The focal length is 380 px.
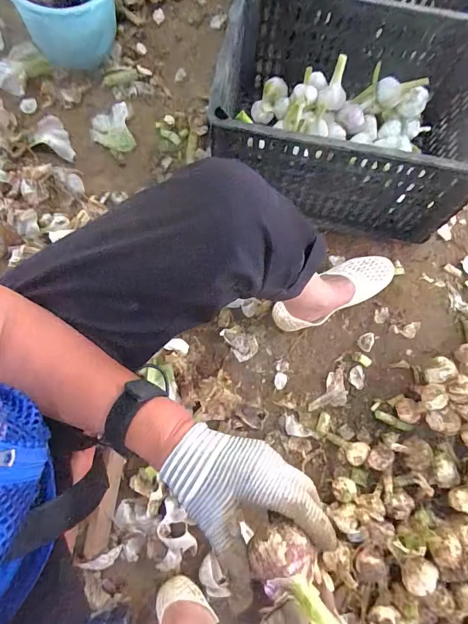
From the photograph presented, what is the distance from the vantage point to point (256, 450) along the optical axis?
0.303m

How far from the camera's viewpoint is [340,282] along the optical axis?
2.243 feet

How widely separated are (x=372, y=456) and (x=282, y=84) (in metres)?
0.725

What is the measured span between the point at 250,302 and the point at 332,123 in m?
0.391

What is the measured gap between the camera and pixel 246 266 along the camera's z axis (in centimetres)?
33.5

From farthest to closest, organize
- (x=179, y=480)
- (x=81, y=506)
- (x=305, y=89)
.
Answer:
(x=305, y=89), (x=81, y=506), (x=179, y=480)

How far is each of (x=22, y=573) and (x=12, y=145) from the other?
0.755 m

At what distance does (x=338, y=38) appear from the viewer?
2.361ft

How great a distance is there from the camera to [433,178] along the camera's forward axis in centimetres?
59.5

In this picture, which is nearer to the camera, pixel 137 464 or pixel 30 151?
pixel 137 464

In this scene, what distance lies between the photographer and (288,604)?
0.250 meters

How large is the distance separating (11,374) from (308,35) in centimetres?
75.0

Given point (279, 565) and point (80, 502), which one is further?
point (80, 502)

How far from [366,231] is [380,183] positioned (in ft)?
0.470

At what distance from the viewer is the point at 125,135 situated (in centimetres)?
78.7

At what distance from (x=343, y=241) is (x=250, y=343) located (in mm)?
294

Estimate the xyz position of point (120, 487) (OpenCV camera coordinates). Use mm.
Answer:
(-196, 302, 641)

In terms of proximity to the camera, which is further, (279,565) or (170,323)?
(170,323)

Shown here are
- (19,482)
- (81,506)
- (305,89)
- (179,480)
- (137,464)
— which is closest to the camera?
(19,482)

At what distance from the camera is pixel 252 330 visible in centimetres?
73.4

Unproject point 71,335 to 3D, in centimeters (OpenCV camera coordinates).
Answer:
(-14.8, 2.2, 34.3)

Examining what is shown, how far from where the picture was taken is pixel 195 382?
0.654 metres

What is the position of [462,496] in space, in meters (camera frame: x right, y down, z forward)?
(0.366, 0.296, 0.607)
